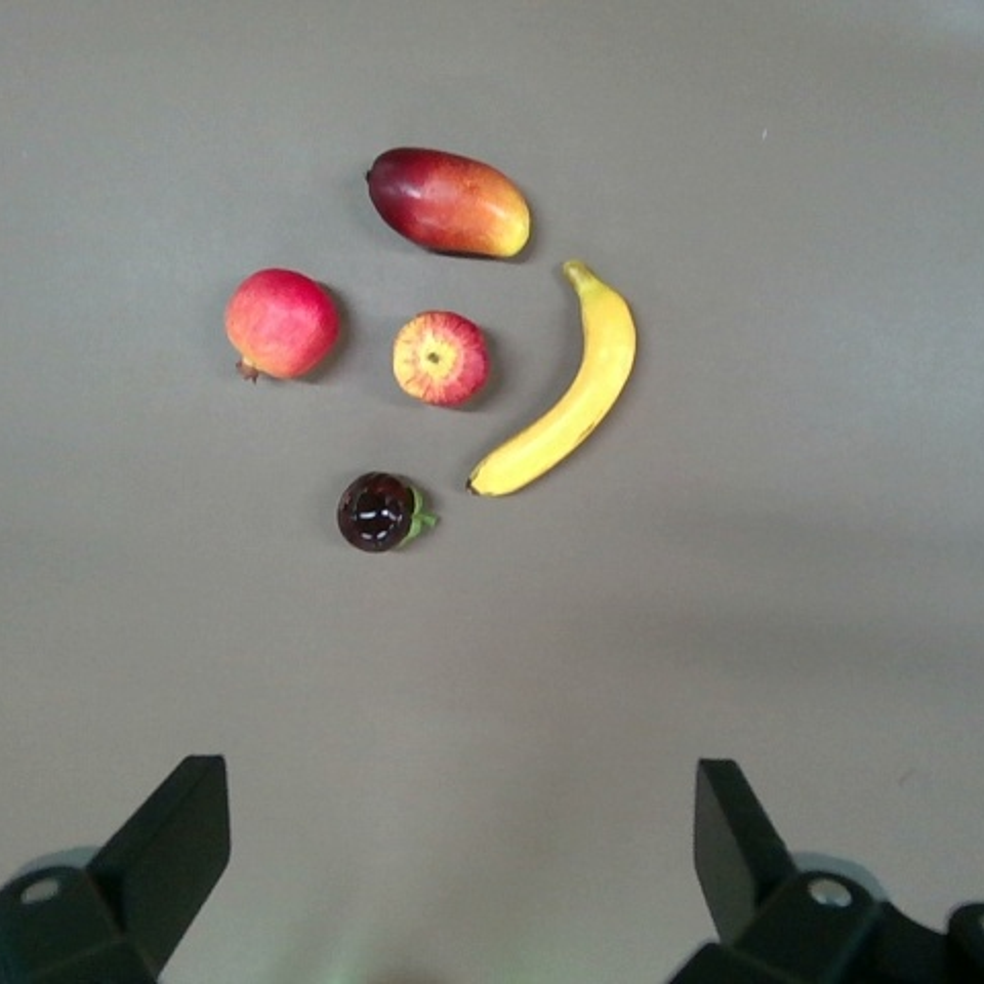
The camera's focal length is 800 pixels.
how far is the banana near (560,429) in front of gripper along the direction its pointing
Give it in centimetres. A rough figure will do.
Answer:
43
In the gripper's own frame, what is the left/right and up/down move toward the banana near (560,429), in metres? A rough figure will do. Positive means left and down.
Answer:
[-0.05, -0.08]
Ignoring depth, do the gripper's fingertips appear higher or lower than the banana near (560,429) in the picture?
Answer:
lower
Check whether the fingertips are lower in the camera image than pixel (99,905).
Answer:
no
